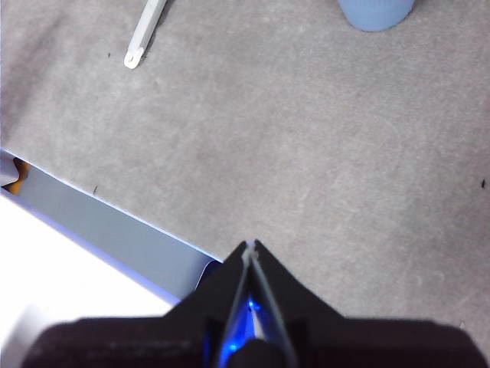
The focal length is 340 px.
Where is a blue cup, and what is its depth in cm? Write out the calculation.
Position in the image: (370, 15)
Opposite edges: (345, 15), (406, 15)
Span in the image = 406 - 345 = 61 px
Real span ≈ 4.7 cm
Distance from the camera = focal length × real span / span in the image = 340 × 4.7 / 61 = 26.2 cm
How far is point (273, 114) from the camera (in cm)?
30.7
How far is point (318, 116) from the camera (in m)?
0.290
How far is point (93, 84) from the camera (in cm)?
40.4
